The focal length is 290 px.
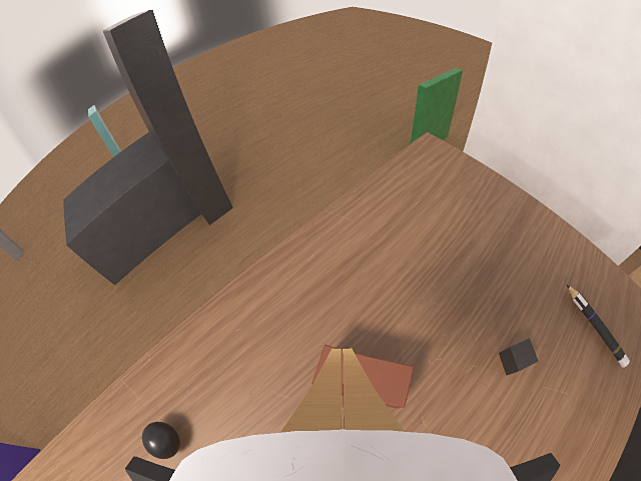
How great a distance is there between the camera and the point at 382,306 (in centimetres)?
29.0

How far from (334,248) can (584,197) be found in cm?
61.7

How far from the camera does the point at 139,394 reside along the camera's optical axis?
252mm

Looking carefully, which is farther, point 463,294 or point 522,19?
point 522,19

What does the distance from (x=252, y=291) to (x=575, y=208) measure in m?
0.726

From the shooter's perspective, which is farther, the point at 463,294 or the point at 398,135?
the point at 398,135

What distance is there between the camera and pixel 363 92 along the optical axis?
7.015 feet

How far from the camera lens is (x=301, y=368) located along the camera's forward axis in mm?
263

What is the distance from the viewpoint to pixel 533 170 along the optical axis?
55.2cm

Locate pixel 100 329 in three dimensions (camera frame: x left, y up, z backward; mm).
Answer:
(1188, -469, -1191)

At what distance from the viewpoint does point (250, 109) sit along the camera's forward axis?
2142mm

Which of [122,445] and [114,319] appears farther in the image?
[114,319]

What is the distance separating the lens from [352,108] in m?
1.999

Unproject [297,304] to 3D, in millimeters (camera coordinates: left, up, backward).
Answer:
(24, -67, -301)

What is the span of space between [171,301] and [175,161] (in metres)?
0.651

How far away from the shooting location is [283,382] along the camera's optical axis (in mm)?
256

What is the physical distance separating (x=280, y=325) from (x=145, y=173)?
1.243 m
